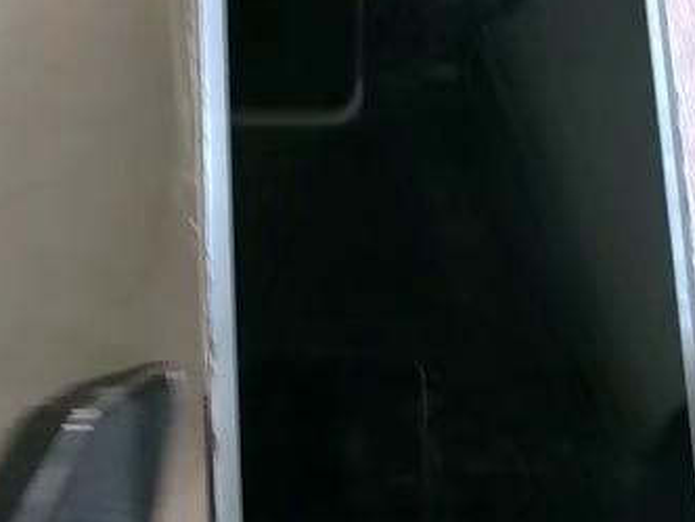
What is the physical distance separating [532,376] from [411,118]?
32 mm

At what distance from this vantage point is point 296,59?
0.093 metres

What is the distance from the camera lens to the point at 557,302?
0.301ft

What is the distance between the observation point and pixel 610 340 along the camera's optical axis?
9.2cm

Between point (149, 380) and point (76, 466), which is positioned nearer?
point (76, 466)

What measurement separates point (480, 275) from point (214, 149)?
32 millimetres

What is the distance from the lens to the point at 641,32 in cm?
9.8

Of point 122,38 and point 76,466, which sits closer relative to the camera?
point 76,466

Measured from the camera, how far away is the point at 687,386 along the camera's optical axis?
9.2 centimetres

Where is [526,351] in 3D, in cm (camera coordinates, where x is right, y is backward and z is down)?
(2.0, -9.0, 1.0)

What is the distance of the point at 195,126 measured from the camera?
0.301 ft

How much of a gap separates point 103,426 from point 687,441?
0.063m

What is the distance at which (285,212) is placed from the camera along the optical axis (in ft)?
0.295

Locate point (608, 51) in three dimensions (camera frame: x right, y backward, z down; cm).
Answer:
(3.0, -9.7, -2.4)

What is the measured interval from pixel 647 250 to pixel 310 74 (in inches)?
1.69

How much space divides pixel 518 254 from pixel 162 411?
0.043 metres

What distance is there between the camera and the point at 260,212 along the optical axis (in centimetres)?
9.0

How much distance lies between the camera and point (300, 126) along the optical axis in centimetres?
9.2

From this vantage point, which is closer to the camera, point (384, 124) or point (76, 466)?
point (76, 466)

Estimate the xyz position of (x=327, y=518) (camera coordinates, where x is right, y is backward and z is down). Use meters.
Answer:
(-0.002, -0.084, 0.027)
